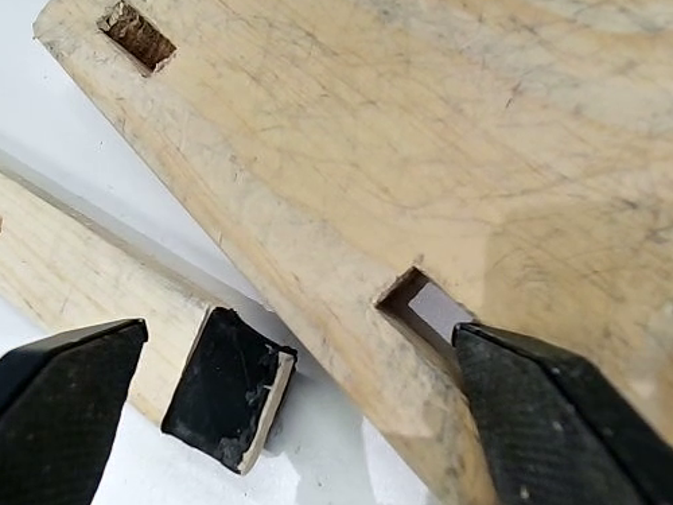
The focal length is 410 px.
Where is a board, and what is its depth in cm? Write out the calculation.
Position in the image: (62, 271)
Opposite edges: (37, 322), (103, 229)
Span in pixels = sqrt((103 - 37)^2 + (322 - 229)^2) = 114 px
Real span ≈ 3.8 cm
Distance = focal length * real span / span in pixels = 410 * 3.8 / 114 = 13.7 cm
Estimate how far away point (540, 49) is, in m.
0.105
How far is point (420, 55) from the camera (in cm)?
11.3
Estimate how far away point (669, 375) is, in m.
0.081
